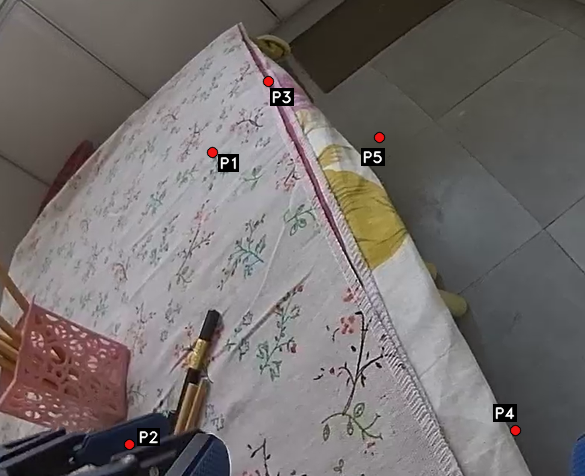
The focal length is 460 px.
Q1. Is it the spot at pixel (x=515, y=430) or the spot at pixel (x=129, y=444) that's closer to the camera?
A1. The spot at pixel (x=129, y=444).

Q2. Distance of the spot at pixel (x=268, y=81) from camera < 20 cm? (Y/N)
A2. N.

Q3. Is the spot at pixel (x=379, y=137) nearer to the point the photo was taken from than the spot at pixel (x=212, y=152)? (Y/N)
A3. N.

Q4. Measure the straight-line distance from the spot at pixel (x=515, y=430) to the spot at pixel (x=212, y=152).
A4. Around 41.6 cm.

